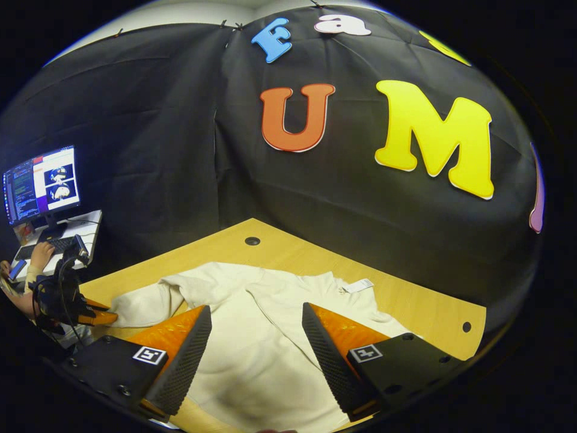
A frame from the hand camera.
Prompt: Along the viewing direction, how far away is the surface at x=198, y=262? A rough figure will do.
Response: around 20 inches

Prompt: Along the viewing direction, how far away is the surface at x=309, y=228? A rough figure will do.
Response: around 28 inches

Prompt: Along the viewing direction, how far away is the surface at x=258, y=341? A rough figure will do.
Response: around 11 inches

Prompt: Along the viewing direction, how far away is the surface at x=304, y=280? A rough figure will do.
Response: around 19 inches

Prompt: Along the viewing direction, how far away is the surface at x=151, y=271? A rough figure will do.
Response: around 17 inches

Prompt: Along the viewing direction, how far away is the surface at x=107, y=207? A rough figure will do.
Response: around 27 inches

